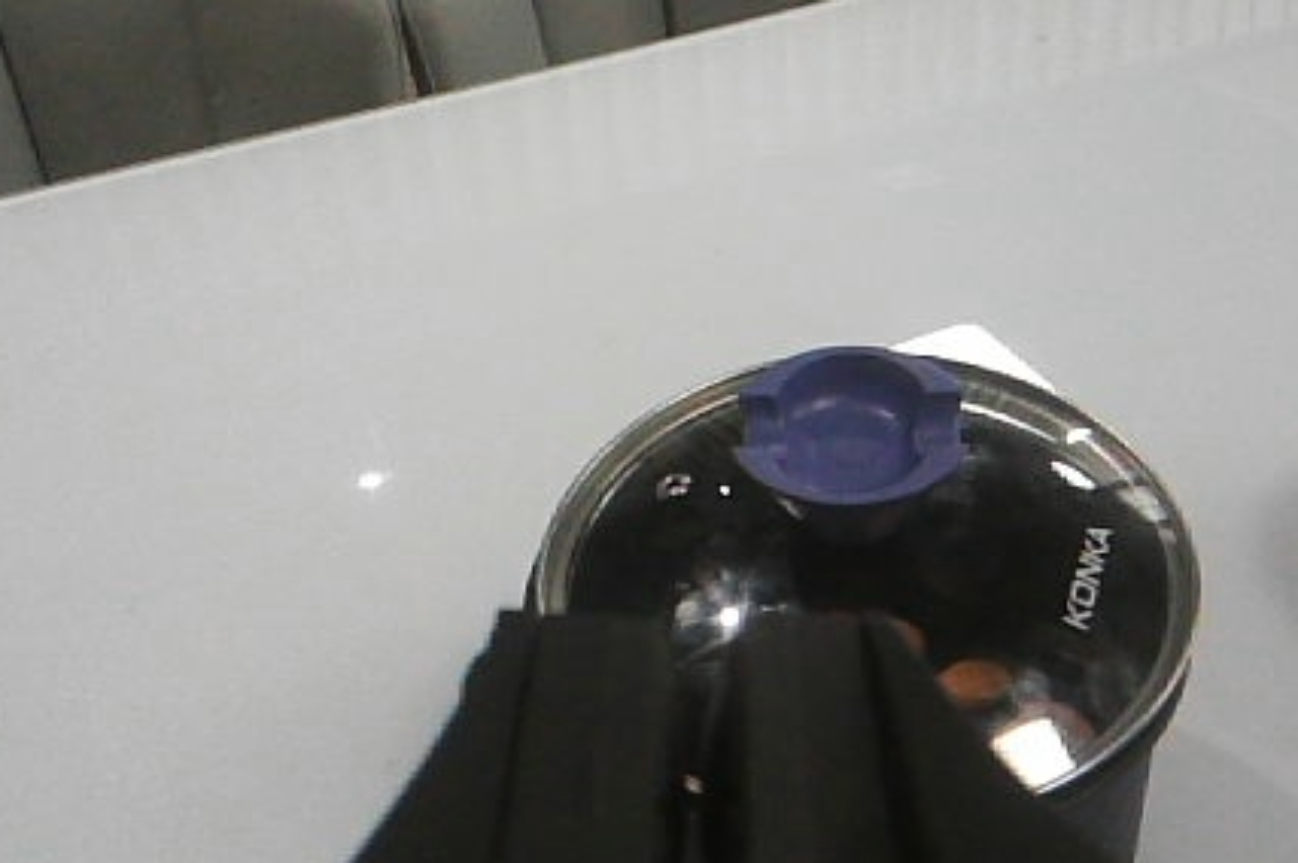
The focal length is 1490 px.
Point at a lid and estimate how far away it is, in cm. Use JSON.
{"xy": [1025, 554], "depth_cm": 36.9}
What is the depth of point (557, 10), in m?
1.20
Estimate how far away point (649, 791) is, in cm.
9.2
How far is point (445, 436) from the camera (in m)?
0.61
